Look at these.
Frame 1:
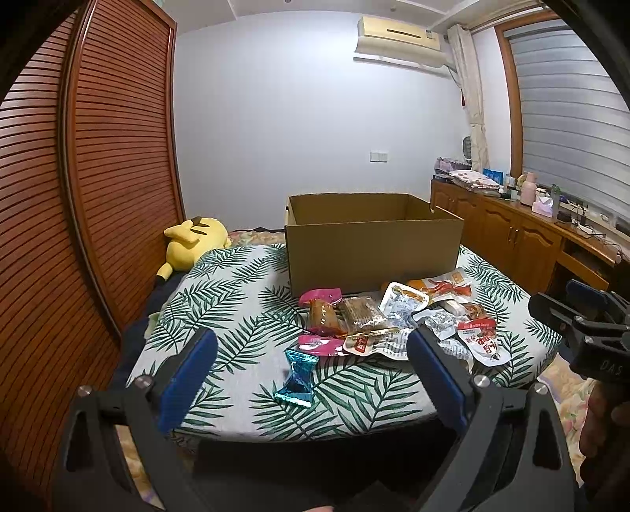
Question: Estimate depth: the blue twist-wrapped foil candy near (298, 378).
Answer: 230 mm.

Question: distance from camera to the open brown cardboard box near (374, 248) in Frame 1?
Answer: 367 mm.

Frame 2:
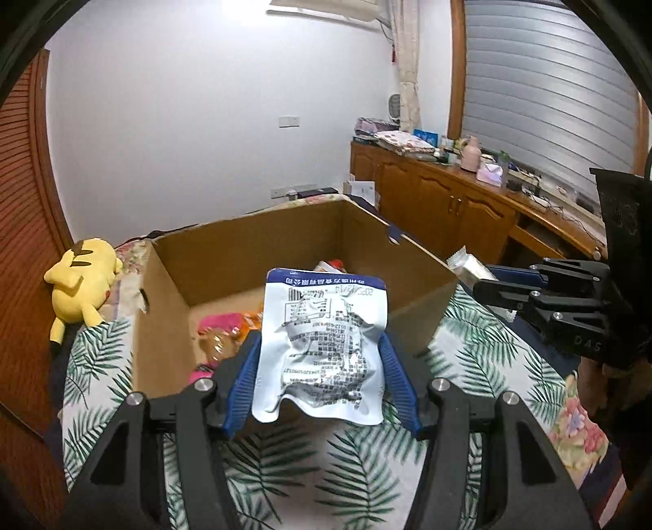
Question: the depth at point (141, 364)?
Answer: 143 mm.

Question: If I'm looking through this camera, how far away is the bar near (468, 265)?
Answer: 167 mm.

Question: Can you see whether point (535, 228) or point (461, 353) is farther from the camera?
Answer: Point (535, 228).

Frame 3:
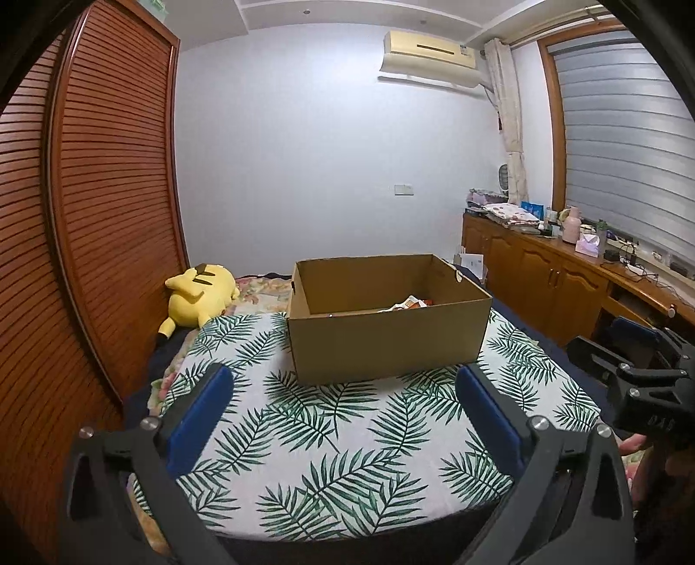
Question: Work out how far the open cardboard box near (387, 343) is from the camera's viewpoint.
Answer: 370 mm.

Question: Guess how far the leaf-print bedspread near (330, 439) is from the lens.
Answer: 298 mm.

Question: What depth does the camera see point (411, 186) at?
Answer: 2115 mm.

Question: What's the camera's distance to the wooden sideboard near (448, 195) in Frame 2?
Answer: 1372 mm.

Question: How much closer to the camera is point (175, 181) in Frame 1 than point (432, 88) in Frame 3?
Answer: 687 mm.

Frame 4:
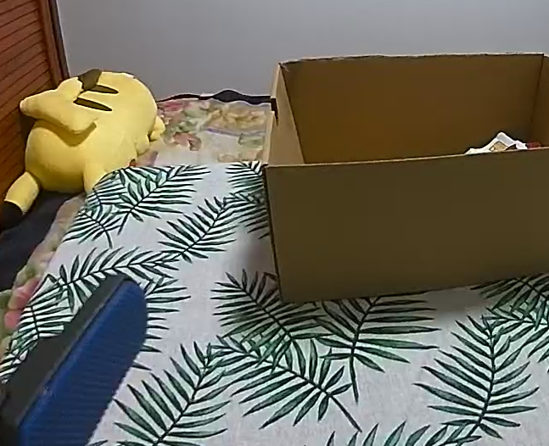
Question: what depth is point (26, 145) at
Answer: 1021 mm.

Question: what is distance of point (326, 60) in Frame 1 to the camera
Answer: 1618 mm.

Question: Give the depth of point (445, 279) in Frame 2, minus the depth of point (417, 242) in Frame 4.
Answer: -123 mm.

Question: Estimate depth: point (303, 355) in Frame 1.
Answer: 256 mm.

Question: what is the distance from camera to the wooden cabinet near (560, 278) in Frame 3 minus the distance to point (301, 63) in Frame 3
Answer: -373 mm.

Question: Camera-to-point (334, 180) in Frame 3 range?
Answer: 2022 mm.

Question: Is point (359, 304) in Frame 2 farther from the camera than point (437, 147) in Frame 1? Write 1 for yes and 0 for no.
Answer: 0

